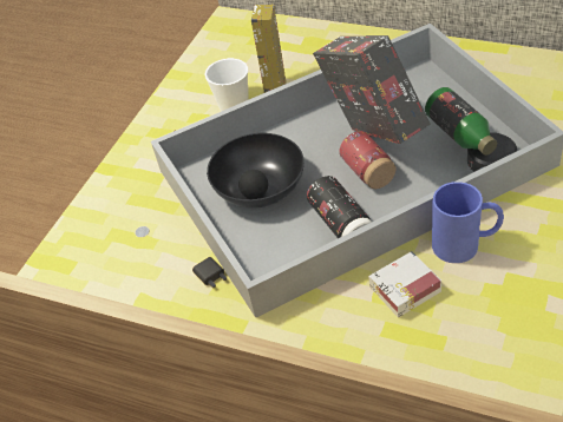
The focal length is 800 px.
camera range to the mug located at 459,231	1.21 m
the bottle located at 459,120 z distance from camera	1.36 m
the box located at 372,86 observed depth	1.27 m
depth at the spot at pixel 459,72	1.55 m
